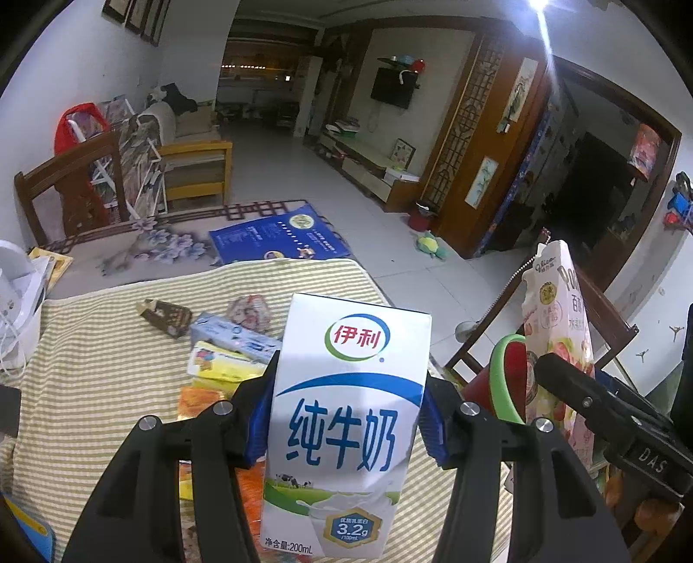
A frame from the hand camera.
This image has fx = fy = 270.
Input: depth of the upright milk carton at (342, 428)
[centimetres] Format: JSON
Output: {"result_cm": 7.9}
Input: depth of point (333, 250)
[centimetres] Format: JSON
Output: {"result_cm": 55.2}
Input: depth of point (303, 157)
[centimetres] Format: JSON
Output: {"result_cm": 330.2}
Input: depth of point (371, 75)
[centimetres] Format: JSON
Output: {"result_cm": 271.0}
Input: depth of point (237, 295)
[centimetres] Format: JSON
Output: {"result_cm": 40.8}
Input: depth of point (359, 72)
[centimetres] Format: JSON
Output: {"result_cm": 287.0}
